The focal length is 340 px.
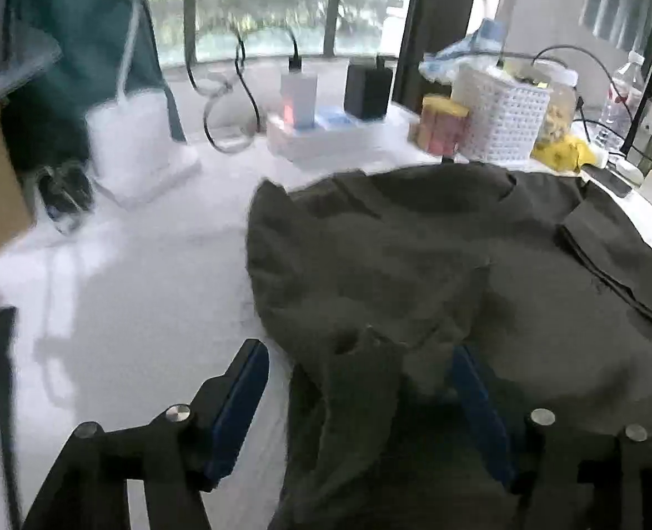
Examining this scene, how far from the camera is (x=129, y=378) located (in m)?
0.160

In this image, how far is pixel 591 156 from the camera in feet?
1.235

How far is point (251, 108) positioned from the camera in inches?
14.24

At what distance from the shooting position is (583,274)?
24.1 centimetres

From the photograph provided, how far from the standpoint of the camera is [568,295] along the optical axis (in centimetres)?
22.1

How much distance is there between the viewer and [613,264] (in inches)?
9.49

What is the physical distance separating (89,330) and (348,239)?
0.626 feet

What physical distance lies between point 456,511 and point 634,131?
66.8 centimetres

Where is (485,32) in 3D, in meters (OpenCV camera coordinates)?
(0.180, -0.277, 0.303)

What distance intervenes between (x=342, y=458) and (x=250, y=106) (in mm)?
363

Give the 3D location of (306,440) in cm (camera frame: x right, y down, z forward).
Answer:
(-1.1, 8.0, 14.1)

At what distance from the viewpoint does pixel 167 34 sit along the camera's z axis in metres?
1.297

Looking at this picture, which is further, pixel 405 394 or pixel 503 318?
pixel 503 318

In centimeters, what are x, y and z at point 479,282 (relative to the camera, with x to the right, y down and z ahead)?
(9.5, 1.1, 19.7)

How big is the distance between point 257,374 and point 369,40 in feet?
6.979

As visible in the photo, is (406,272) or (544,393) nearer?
(544,393)

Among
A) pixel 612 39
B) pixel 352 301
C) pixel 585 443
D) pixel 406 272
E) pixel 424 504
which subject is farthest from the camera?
pixel 612 39

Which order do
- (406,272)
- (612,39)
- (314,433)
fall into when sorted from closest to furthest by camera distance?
(314,433), (406,272), (612,39)

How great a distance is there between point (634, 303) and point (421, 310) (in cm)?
21.9

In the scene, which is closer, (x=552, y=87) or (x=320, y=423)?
(x=320, y=423)

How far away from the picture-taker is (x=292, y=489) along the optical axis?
0.415 ft

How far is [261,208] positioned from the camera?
222 millimetres

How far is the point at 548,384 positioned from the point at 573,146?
373 millimetres
